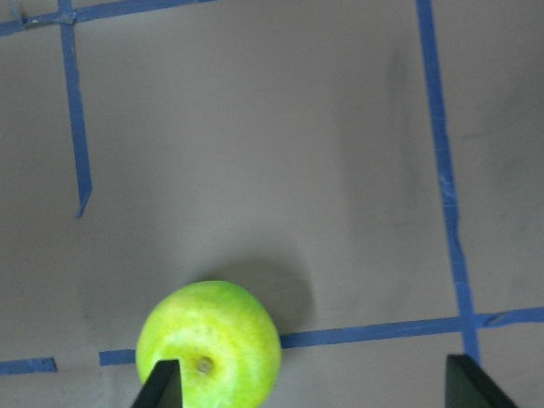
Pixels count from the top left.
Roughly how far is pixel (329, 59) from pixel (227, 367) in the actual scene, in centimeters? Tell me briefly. Roughly 20.2 centimeters.
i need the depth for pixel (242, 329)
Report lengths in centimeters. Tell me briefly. It's about 24.5 centimeters away.
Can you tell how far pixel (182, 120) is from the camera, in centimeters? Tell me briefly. About 29.8 centimeters.
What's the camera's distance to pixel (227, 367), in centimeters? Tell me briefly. About 24.2 centimeters.
